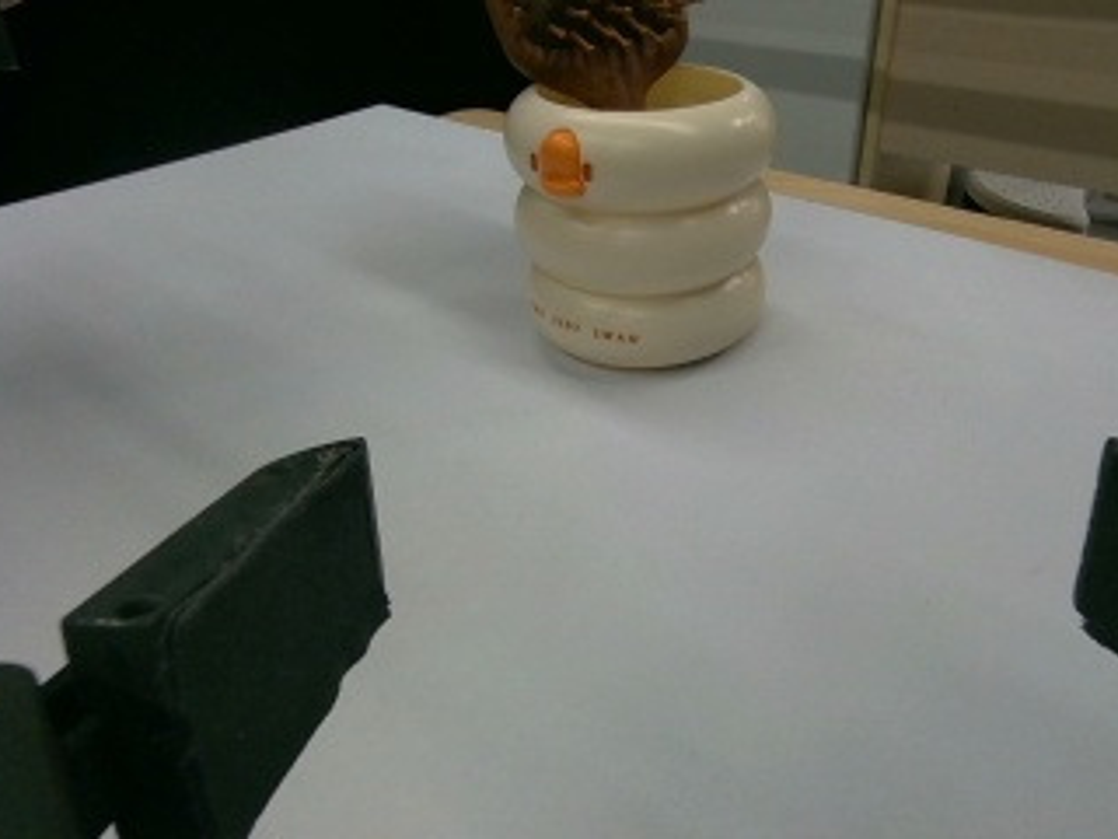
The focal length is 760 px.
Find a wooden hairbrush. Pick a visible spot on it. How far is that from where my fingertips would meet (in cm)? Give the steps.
Where the fingertips would meet: pixel (718, 463), depth ≈ 11.2 cm
Wooden hairbrush: pixel (592, 47), depth ≈ 27.5 cm
Forward = object depth - fingertip depth = 27.5 - 11.2 = 16.3 cm
Right of the fingertips ≈ -3.3 cm
Down from the fingertips ≈ -14.2 cm
Straight-line distance = √(forward² + right² + down²) = √(16.3² + (-3.3)² + (-14.2)²) = 21.9 cm
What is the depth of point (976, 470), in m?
0.255
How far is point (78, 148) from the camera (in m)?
0.945
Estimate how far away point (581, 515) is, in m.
0.240
